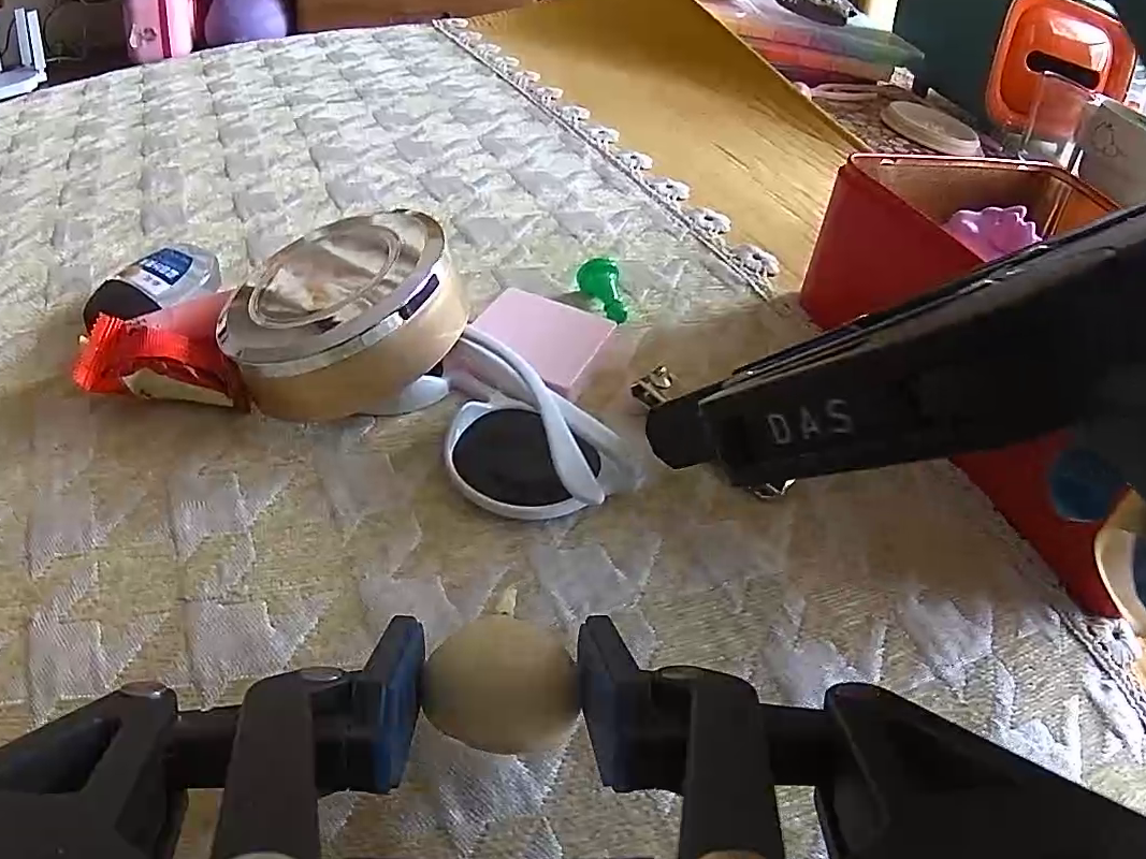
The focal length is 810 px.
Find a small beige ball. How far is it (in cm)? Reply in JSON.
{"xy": [505, 680], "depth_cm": 13.6}
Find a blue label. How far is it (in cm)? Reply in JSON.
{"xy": [164, 263], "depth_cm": 27.1}
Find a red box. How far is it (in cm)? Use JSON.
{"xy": [886, 249], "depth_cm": 25.2}
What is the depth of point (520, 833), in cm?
15.2
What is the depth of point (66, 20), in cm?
148.4
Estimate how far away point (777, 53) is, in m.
0.539
